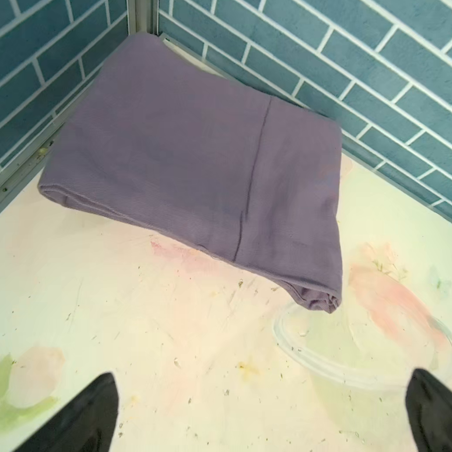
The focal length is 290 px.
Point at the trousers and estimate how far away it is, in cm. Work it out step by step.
Position in the image: (197, 168)
Opposite edges: (75, 106), (335, 215)
Size in the image = √((335 - 75)² + (215 - 106)²) = 282 px
Physical size ≈ 32.8 cm
Depth = focal length · physical size / size in the image = 290 · 32.8 / 282 = 33.7 cm
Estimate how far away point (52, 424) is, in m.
0.071
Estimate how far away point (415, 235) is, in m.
0.471
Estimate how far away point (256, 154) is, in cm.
38.9
